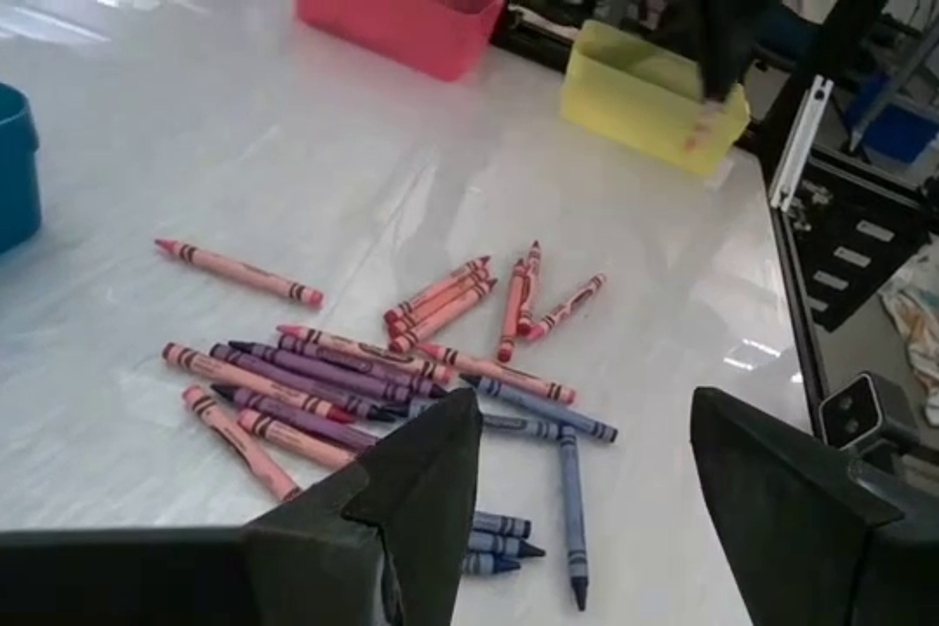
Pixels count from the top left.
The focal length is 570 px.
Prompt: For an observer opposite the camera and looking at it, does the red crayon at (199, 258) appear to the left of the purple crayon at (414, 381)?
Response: no

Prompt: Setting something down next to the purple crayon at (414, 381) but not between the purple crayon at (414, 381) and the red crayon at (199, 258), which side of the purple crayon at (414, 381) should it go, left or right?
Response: right

